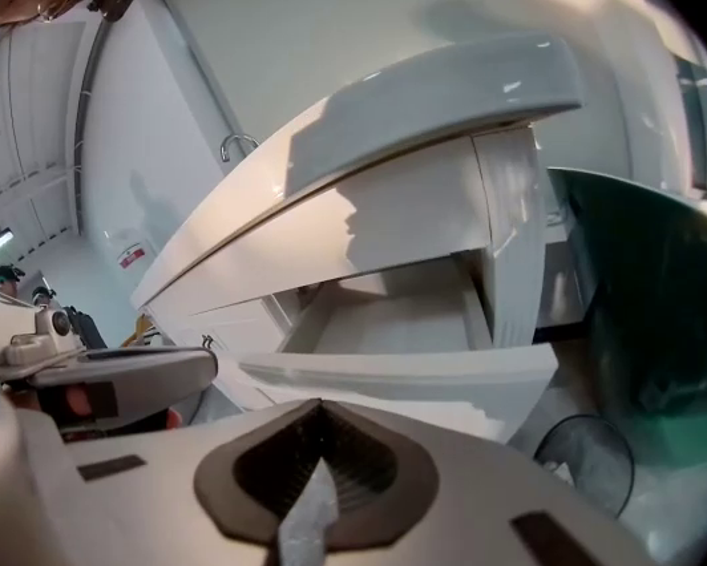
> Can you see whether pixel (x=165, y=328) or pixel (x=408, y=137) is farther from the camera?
pixel (x=165, y=328)
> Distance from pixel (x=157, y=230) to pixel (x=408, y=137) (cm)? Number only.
168.7
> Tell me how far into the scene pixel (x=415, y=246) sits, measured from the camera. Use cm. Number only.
18.0
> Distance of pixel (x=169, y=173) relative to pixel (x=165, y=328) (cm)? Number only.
84.9
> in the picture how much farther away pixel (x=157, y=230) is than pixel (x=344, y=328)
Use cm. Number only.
68.8
